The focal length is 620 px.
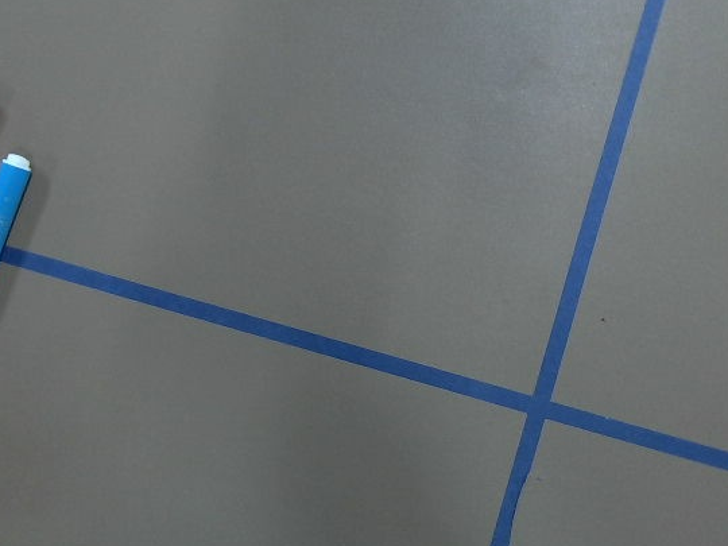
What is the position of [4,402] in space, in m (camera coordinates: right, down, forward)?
(-0.207, 0.075, 0.362)

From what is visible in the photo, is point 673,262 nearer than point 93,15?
Yes

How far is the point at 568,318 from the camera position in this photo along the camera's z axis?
346mm

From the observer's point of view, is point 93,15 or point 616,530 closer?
point 616,530

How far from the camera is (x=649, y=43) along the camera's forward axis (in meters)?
0.346

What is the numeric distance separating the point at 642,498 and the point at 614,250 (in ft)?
0.454

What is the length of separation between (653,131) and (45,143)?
0.348m

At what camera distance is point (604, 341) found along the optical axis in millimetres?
344

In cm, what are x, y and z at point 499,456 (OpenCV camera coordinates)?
(7.6, 10.3, 34.7)

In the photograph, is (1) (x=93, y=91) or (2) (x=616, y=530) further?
(1) (x=93, y=91)

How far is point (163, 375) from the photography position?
358 mm

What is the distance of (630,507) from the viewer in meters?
0.341

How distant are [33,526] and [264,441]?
0.467 feet

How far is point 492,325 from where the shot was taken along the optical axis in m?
0.349

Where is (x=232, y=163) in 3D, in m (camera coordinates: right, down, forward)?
(-0.075, -0.063, 0.359)

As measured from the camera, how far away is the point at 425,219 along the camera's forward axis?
0.352 metres

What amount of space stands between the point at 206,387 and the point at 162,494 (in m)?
0.065

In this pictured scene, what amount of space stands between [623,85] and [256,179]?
8.44 inches

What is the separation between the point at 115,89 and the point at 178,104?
3.8 centimetres

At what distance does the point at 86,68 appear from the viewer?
365 millimetres

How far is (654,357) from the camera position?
1.122ft
